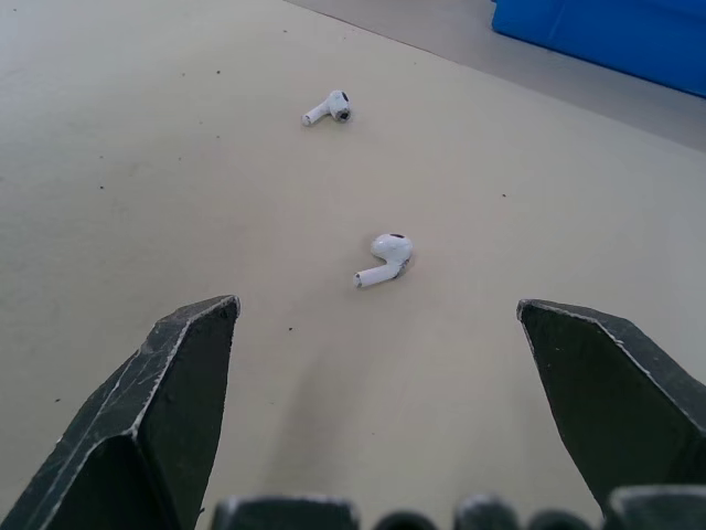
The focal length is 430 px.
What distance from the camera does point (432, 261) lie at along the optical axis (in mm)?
179

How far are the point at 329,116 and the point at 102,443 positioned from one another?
0.212 m

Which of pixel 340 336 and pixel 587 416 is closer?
pixel 587 416

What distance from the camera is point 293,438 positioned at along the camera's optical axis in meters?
0.127

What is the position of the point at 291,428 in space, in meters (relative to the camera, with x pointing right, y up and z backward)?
(-0.019, -0.049, -0.129)

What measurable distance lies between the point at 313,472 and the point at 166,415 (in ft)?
0.233

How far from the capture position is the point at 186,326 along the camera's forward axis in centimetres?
7.6

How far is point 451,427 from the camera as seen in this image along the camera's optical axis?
0.131 meters

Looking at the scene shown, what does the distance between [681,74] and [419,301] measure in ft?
1.023

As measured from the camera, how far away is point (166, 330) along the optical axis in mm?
74

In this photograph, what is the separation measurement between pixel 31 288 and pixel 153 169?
0.238ft

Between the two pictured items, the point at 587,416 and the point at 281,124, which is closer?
the point at 587,416

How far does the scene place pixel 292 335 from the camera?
0.150 meters

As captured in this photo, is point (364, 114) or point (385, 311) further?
point (364, 114)

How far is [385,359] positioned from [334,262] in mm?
46

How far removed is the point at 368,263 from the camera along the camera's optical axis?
0.176 metres

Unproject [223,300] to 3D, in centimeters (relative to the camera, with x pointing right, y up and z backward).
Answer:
(-2.9, -0.8, -9.6)

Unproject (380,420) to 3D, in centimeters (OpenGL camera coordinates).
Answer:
(0.8, -4.8, -13.5)

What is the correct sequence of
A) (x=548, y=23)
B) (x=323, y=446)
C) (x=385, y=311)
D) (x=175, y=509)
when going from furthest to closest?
(x=548, y=23), (x=385, y=311), (x=323, y=446), (x=175, y=509)

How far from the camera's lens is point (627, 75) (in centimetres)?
32.3

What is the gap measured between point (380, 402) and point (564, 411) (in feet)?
0.209

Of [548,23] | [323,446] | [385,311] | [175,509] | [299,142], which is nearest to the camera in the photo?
[175,509]

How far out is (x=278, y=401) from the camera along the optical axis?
0.134 metres
